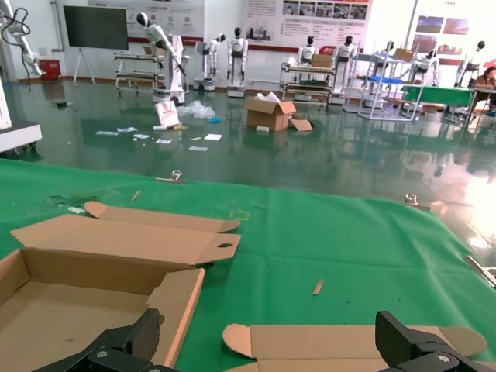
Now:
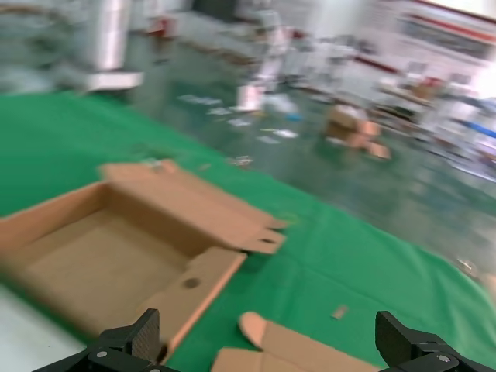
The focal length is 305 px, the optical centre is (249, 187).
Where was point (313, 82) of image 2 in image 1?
[220, 82]
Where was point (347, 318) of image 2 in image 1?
[327, 289]
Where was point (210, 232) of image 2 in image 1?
[160, 260]
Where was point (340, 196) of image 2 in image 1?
[283, 178]
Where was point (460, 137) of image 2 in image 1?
[366, 91]
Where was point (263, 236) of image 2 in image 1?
[219, 242]
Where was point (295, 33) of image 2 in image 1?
[184, 41]
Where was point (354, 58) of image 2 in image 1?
[250, 48]
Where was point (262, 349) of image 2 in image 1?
[255, 358]
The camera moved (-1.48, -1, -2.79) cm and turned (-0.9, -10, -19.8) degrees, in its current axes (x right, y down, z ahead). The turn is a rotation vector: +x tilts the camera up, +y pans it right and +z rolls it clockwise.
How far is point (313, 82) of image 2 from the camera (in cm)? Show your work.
Match in image 1: (220, 82)
Lens distortion: small
With the camera's turn undone = (220, 82) rotated by (0.9, 10, 19.8) degrees = (311, 81)
Shift in x = 311 - 313 = -2 px, too small to triangulate
Depth by eye: about 500.0 cm
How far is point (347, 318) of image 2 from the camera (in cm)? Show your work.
Match in image 1: (327, 289)
Lens distortion: small
With the camera's turn undone = (327, 289) rotated by (0.9, 10, 19.8) degrees = (344, 319)
Shift in x = 344 - 347 = -3 px, too small to triangulate
Depth by eye: about 45.9 cm
